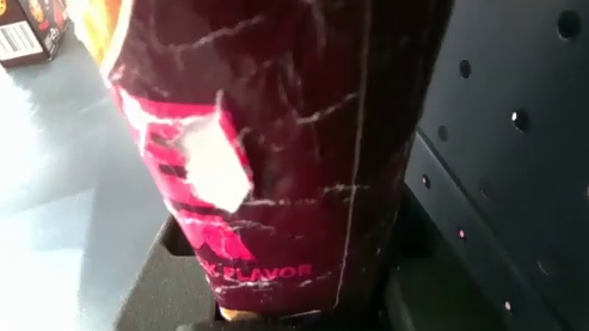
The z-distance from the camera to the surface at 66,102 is 27.5 cm.
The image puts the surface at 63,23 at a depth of 36.0 cm.
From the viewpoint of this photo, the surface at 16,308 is 17.0 cm away.
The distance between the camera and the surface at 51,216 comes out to 20.5 cm.
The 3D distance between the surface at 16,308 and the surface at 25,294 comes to 0.7 cm.
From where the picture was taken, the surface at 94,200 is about 21.1 cm away.
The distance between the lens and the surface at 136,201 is 20.9 cm.
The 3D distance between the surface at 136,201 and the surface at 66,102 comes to 12.6 cm.
